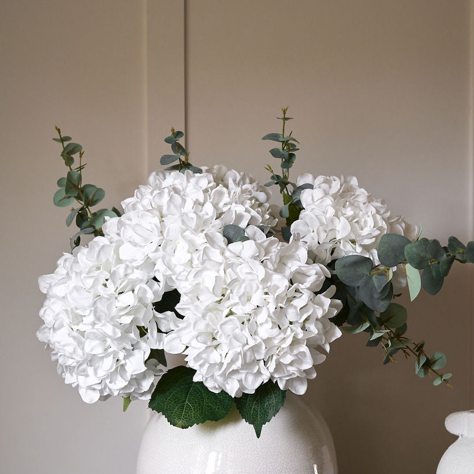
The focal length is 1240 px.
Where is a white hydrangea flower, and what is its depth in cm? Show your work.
Position in the image: (254, 314)
Endpoints: (194, 368), (311, 263)
Span in pixels = sqrt((311 - 194)^2 + (368 - 263)^2) = 157 px
True span: about 18.4 cm
Distance = focal length * true span / span in pixels = 1240 * 18.4 / 157 = 145.3 cm
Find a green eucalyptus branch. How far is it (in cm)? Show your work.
Position in the image: (284, 177)
Endpoints: (282, 109), (289, 239)
Span in pixels = sqrt((289 - 282)^2 + (239 - 109)^2) = 130 px
True span: about 17.7 cm
Distance = focal length * true span / span in pixels = 1240 * 17.7 / 130 = 168.8 cm
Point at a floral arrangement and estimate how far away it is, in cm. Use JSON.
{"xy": [236, 283], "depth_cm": 144.6}
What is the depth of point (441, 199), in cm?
199.7
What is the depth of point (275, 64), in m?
1.911
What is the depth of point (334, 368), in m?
1.943
